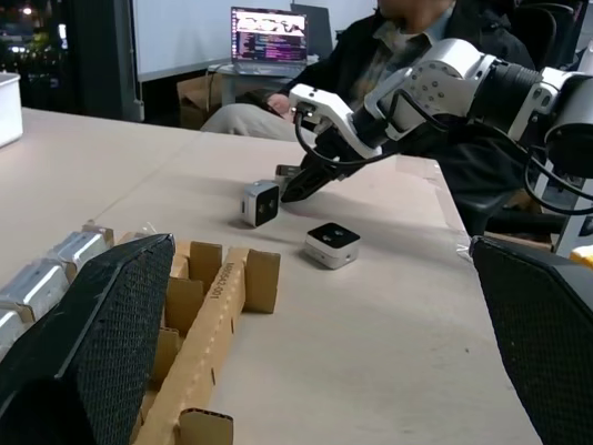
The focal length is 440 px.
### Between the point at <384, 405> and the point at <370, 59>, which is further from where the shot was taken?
the point at <370, 59>

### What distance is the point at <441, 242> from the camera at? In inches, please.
17.4 in

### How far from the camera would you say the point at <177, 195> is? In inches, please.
20.0 in

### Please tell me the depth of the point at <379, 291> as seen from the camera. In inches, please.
14.1 in

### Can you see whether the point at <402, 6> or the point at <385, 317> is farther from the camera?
the point at <402, 6>

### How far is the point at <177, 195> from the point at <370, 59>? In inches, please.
28.5 in

